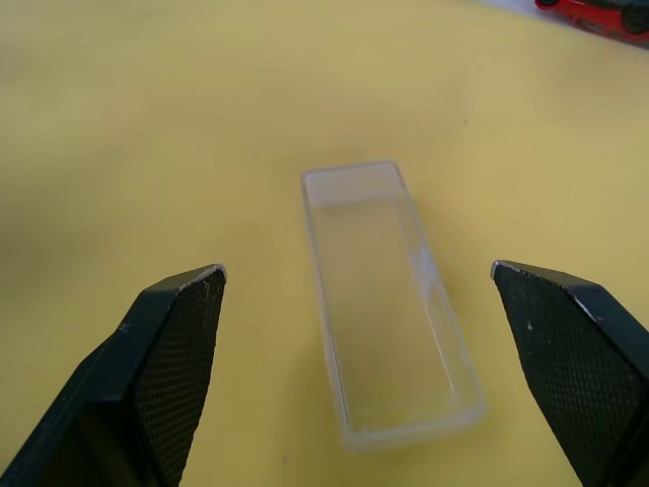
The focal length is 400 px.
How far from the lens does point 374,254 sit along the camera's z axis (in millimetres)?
150

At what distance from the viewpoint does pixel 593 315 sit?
6.6 cm

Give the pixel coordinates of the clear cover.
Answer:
[385, 305]

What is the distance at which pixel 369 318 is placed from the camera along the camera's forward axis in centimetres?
13.5

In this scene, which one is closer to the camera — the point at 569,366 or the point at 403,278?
the point at 569,366

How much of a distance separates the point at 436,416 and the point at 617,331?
0.197 ft

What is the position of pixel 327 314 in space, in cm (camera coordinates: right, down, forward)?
(0.1, 2.5, 13.6)

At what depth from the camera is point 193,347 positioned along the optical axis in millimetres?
77

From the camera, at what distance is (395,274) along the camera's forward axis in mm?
145

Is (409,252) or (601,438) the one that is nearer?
(601,438)

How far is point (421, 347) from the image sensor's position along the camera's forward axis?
0.128 meters

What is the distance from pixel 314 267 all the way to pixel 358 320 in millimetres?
26

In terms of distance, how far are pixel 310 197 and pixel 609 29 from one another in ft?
0.862

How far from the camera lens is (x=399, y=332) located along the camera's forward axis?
132mm

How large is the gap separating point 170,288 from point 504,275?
75 millimetres

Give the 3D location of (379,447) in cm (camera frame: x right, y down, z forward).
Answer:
(1.5, 5.5, 10.4)

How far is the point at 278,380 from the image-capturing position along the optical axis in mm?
119

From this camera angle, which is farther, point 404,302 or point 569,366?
point 404,302
